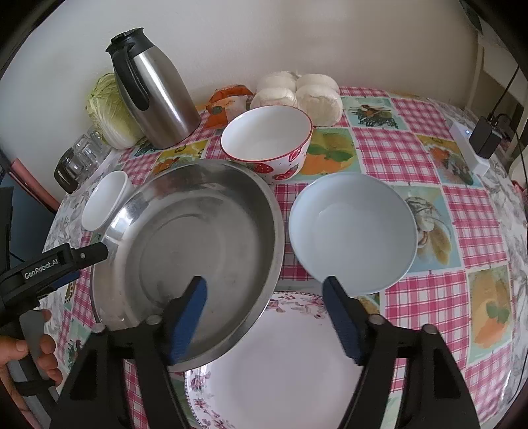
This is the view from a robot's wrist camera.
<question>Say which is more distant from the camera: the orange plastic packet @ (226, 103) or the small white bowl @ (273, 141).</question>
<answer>The orange plastic packet.</answer>
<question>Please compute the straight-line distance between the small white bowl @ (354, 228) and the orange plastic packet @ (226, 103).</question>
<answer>~0.307 m.</answer>
